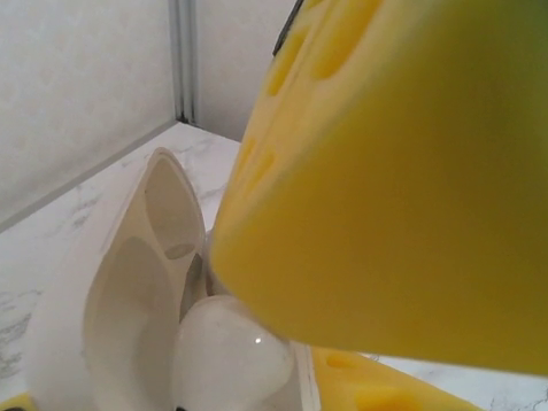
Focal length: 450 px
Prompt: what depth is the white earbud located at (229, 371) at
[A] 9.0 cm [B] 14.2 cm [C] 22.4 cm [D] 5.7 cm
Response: D

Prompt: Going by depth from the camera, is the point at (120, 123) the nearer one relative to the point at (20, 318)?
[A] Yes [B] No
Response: B

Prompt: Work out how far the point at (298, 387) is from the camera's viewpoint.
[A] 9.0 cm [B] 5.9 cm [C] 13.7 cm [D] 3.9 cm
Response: B

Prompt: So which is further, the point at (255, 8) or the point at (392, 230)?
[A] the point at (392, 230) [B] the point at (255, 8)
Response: B

